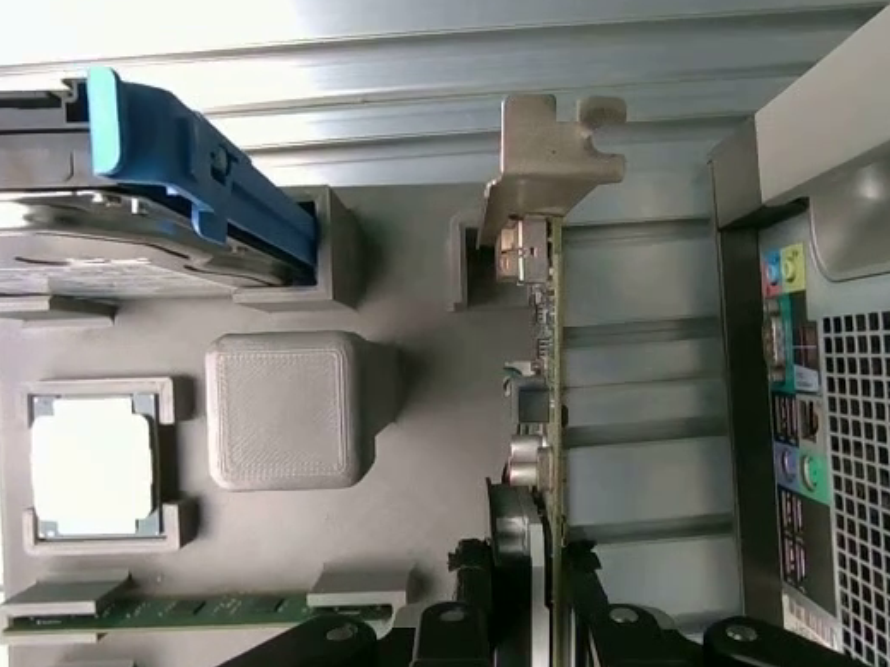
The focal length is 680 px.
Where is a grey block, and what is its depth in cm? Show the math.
Pixel: (300, 404)
Opposite edges: (299, 332), (305, 488)
Size in the image = sqrt((305 - 299)^2 + (488 - 332)^2) = 156 px
True size: about 2.8 cm
Depth = focal length * true size / size in the image = 680 * 2.8 / 156 = 12.2 cm
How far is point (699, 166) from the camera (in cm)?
26.7
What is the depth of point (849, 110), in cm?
16.1
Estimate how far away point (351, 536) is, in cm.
26.3
